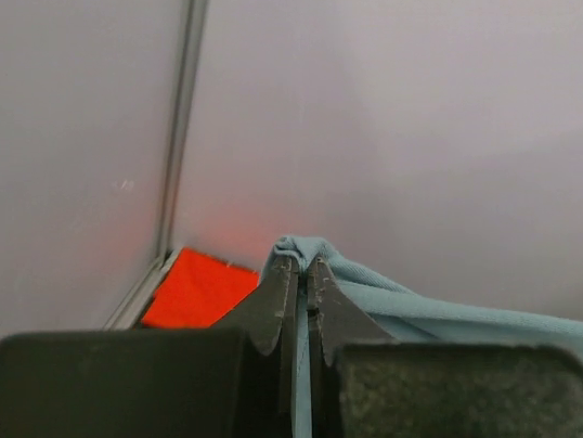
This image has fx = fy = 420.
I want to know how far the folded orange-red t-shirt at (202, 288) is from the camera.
33.4 inches

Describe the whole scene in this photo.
A dark gripper reaches in from the bottom of the view, with a piece of light blue cloth at its tips. Behind it are plain, pale grey walls meeting at a metallic-looking corner strip. A bright orange-red item lies near the corner on the left.

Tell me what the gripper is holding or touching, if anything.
It is pinching a piece of light blue cloth.

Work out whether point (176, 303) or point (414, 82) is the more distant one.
point (176, 303)

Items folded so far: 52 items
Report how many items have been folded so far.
52 items

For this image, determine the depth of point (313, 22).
26.2 inches

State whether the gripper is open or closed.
Nearly closed, around some cloth

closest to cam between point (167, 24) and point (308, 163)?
point (167, 24)

